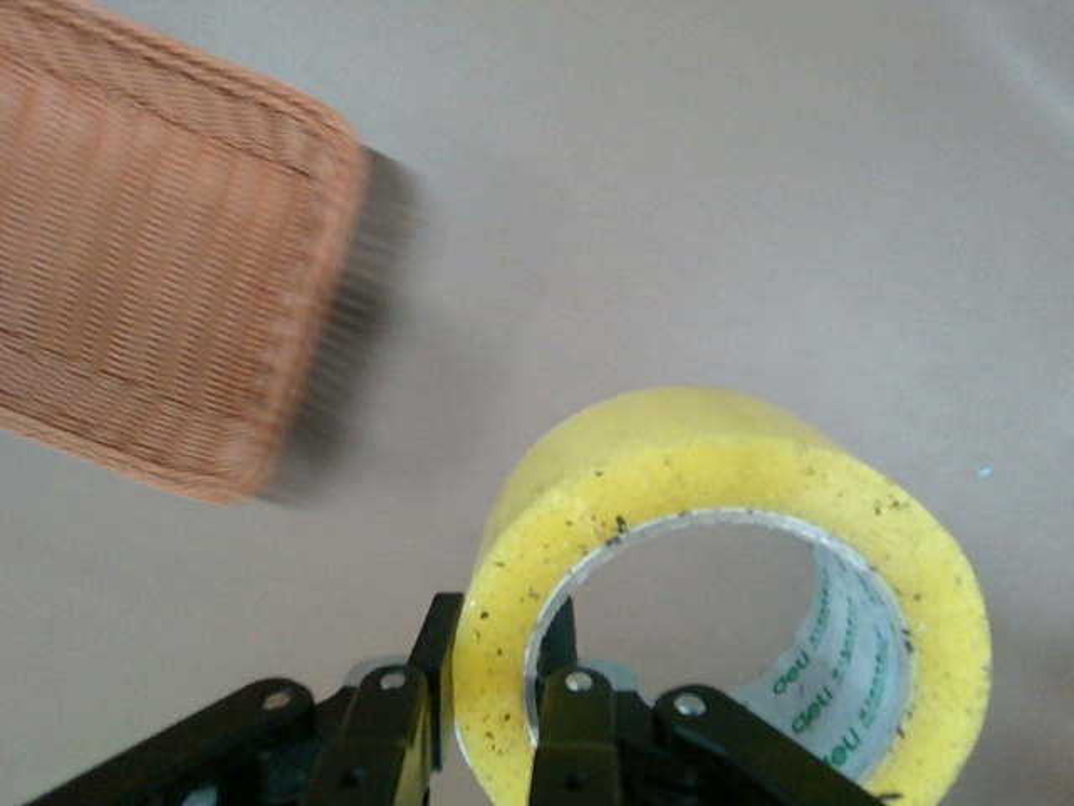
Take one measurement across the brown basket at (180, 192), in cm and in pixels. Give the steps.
True size ~ 24.4 cm
Edge pixels: (67, 449), (198, 52)
Size in the image = sqrt((198 - 67)**2 + (449 - 52)**2) = 418 px
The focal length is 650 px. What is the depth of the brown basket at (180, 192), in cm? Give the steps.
Depth = focal length * true size / size in the image = 650 * 24.4 / 418 = 37.9 cm
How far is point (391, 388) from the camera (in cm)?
44.3
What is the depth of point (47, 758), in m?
0.489
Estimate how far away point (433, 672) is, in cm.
12.6
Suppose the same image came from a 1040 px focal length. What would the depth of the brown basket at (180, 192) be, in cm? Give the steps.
Depth = focal length * true size / size in the image = 1040 * 24.4 / 418 = 60.7 cm
